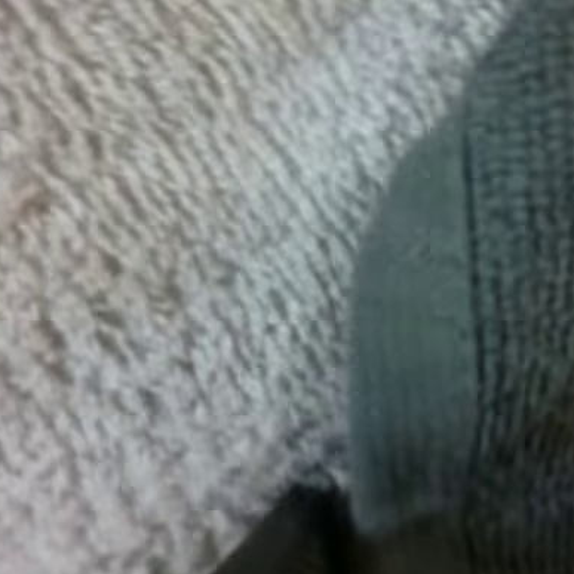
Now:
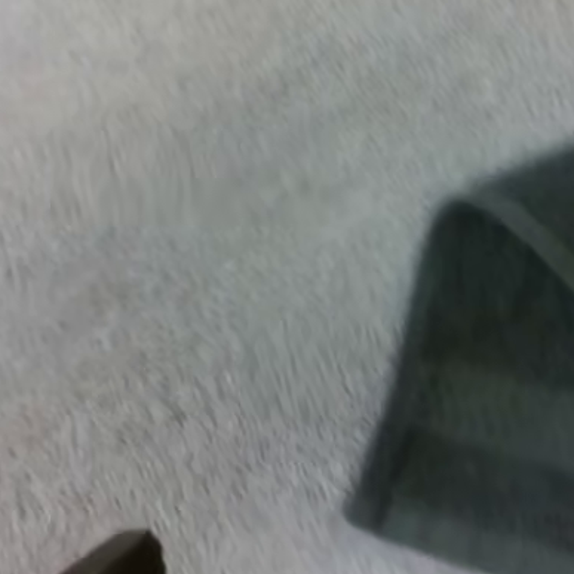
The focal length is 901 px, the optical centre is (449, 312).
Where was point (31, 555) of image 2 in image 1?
out of view
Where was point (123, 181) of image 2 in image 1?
out of view
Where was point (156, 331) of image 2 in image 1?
out of view
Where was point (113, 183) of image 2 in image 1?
out of view
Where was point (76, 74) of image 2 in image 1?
out of view
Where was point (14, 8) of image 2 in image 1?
out of view
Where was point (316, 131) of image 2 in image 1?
out of view
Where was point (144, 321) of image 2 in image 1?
out of view
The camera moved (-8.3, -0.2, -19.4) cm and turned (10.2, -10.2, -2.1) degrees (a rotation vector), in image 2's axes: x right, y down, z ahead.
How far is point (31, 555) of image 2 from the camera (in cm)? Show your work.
Same point in image 1: out of view, so can't triangulate
Estimated depth ≈ 25.8 cm
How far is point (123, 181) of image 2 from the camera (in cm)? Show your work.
Same point in image 1: out of view, so can't triangulate
Estimated depth ≈ 24.2 cm
